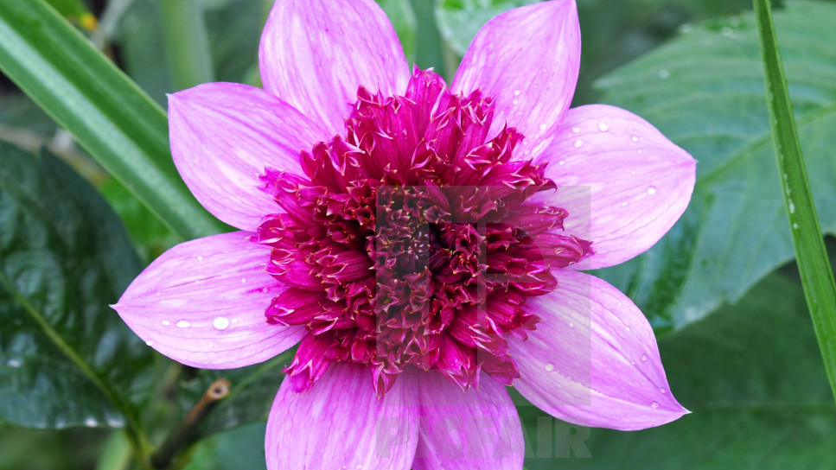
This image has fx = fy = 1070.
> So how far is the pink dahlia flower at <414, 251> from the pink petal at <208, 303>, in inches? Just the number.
1
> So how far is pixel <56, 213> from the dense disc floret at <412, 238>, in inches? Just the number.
3
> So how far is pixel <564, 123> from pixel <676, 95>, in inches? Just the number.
2
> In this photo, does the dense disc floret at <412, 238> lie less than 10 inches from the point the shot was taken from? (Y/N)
Y.
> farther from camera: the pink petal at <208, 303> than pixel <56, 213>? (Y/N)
N.
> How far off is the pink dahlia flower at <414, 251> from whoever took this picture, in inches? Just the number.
5
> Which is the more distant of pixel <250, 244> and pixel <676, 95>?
pixel <676, 95>
